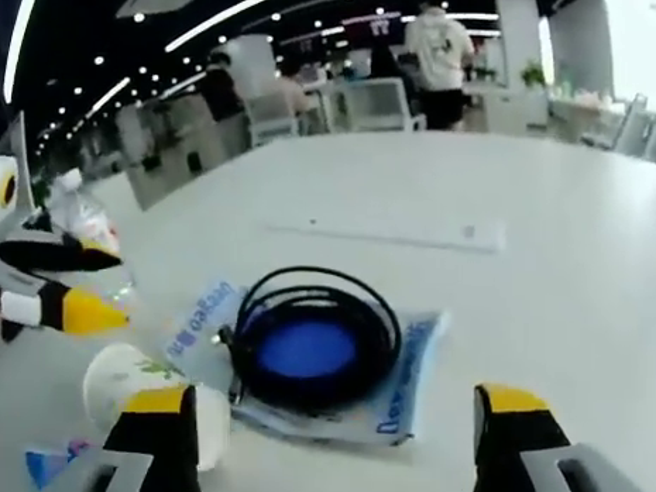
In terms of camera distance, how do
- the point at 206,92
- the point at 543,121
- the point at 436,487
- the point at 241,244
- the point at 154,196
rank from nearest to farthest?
the point at 436,487, the point at 241,244, the point at 543,121, the point at 206,92, the point at 154,196

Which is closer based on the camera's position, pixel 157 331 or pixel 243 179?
pixel 157 331

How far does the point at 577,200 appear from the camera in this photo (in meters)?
0.331

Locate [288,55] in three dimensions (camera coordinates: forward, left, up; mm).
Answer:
(2926, 459, 2198)

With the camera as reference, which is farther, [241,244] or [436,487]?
[241,244]

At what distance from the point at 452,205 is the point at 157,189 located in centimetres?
456.1

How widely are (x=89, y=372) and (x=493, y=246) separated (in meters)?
0.362

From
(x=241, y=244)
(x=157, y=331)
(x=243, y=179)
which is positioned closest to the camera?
(x=157, y=331)

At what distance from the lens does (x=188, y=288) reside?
1.033 ft

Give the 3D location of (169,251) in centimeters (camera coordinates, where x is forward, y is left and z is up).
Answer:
(41.1, 24.0, -0.6)

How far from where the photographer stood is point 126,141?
3556 millimetres

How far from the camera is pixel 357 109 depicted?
219.4cm

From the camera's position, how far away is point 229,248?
0.378m

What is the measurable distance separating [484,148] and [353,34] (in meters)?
2.652

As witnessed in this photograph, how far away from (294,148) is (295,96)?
2232 millimetres

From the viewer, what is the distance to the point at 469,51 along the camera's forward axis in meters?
1.863

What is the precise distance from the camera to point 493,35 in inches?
133.90

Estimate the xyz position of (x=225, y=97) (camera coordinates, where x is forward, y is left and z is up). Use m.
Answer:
(2.964, 1.166, 1.691)

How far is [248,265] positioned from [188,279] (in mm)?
80

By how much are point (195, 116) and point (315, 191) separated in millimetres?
4054

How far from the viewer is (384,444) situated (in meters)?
0.140

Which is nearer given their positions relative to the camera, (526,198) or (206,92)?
(526,198)

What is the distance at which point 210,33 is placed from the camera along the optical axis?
11.076ft
